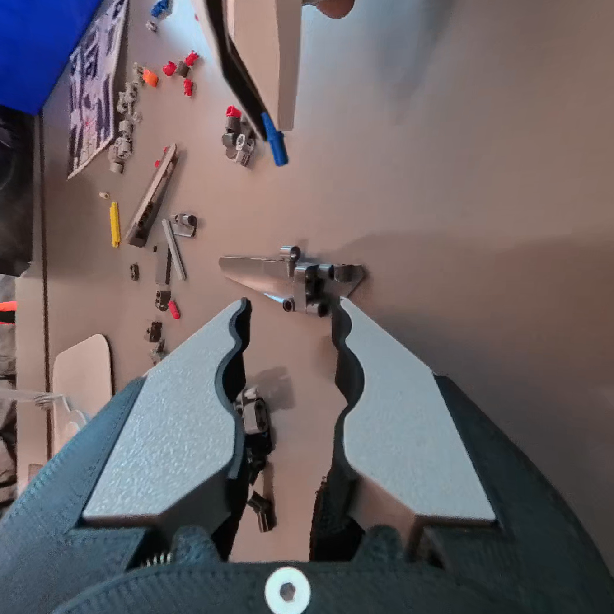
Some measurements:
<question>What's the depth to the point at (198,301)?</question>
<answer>It's 249 millimetres away.</answer>
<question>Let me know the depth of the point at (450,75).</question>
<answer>It's roughly 153 millimetres from the lens.</answer>
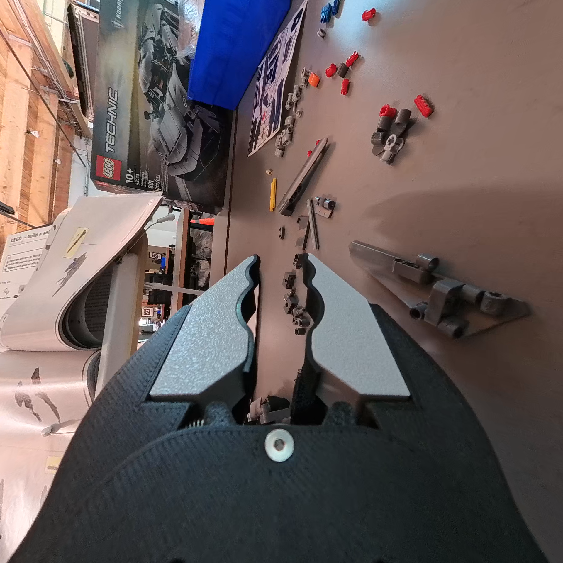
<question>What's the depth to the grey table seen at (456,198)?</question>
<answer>It's 120 millimetres away.</answer>
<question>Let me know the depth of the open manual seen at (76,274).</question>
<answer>It's roughly 296 millimetres from the lens.</answer>
